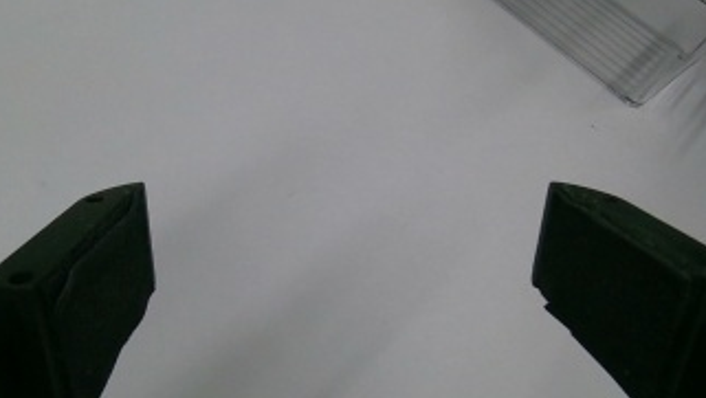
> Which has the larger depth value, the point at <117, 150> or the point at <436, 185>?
the point at <436, 185>
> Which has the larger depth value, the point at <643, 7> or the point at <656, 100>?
the point at <643, 7>
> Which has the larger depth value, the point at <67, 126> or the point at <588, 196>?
the point at <67, 126>
